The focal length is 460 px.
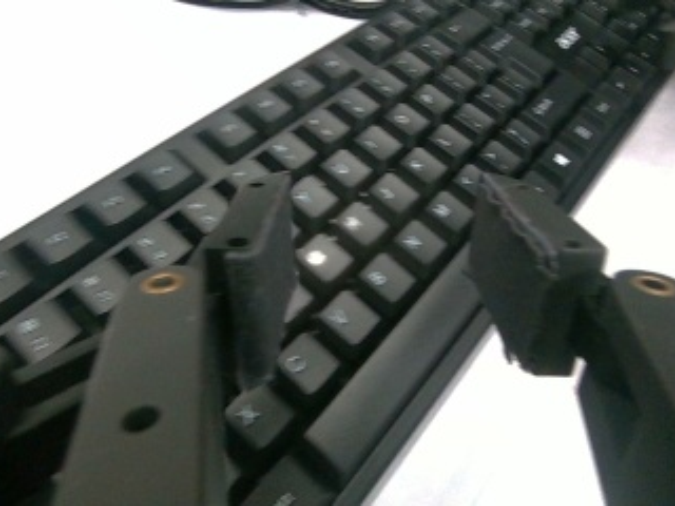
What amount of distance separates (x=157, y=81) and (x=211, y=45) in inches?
1.43

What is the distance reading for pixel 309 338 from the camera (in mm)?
134

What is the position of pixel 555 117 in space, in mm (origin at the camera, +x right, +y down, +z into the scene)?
(97, -60, 199)

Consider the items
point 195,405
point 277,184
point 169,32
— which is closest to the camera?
point 195,405

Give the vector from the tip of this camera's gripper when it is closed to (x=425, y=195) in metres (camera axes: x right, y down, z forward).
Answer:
(0.024, -0.017, 0.060)

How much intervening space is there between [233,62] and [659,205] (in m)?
0.213

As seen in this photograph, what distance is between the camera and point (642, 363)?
0.200 ft

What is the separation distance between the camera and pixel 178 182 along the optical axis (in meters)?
0.153

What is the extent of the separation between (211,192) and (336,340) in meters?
0.064

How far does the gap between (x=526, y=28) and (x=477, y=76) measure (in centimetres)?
5.6

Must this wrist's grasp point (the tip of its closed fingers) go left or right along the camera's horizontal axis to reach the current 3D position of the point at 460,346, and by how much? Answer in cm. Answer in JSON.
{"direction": "right", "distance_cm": 3.1}

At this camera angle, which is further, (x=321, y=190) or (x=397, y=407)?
(x=321, y=190)

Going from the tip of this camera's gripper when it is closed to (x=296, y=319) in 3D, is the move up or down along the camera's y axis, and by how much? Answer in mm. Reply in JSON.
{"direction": "down", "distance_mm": 24}

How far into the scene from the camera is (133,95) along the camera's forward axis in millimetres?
201

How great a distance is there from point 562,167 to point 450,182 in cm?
5.0

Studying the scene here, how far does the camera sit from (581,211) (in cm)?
20.0

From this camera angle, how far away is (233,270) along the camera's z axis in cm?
7.9

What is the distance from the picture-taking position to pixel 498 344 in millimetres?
161

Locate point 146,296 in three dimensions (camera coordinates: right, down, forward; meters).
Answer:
(-0.031, 0.007, 0.075)

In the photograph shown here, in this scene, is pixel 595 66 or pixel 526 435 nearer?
pixel 526 435

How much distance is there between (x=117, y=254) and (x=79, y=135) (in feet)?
0.245

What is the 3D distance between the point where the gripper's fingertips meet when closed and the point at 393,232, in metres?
0.053

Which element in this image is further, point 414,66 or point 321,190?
point 414,66

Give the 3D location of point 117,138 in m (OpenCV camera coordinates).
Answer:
(-0.089, -0.047, 0.187)

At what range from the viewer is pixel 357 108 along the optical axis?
182mm

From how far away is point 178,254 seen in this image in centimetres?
14.0

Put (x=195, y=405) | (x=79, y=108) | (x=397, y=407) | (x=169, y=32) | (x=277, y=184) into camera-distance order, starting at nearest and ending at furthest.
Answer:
(x=195, y=405) → (x=277, y=184) → (x=397, y=407) → (x=79, y=108) → (x=169, y=32)
